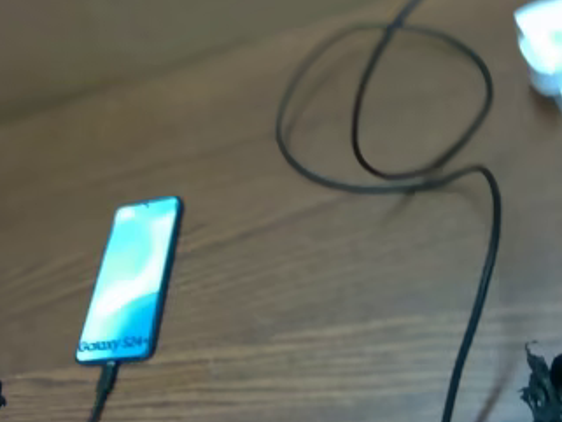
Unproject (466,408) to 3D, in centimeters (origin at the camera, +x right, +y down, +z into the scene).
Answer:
(11.1, 11.8, 35.0)

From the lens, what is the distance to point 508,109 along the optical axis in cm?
45.9

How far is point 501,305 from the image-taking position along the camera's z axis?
1.232 ft

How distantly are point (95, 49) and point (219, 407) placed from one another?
0.46 metres

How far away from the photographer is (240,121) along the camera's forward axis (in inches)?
22.89

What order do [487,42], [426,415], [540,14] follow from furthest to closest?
[487,42], [540,14], [426,415]

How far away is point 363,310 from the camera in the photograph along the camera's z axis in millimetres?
412

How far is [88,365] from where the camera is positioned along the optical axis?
47.9 centimetres

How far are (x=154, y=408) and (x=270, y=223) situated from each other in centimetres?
17.1

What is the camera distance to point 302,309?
432 mm

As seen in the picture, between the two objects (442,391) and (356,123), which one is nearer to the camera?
(442,391)

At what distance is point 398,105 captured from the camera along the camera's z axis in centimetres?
50.8

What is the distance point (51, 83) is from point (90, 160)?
151mm

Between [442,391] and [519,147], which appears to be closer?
[442,391]

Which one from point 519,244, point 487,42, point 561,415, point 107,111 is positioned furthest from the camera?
point 107,111

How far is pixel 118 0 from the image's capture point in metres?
0.62

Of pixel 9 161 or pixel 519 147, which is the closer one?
pixel 519 147

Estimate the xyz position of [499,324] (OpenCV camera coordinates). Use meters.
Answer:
(0.139, 0.072, 0.369)

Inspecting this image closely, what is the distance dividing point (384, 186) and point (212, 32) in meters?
0.31

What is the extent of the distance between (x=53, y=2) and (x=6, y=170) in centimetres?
22.2

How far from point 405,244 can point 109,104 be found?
0.44m

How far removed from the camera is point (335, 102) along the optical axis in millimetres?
543

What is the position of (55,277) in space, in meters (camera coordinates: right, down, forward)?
(-0.222, 0.065, 0.558)
